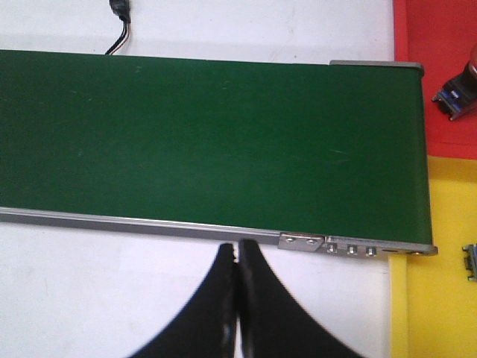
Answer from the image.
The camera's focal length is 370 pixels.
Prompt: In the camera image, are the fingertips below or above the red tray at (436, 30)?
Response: In the camera image, the fingertips are below the red tray at (436, 30).

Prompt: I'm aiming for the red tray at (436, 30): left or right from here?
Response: I'd say right.

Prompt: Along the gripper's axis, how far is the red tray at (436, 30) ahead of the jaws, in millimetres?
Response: Roughly 343 millimetres.

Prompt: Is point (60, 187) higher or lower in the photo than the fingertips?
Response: Point (60, 187) is higher in the photo.

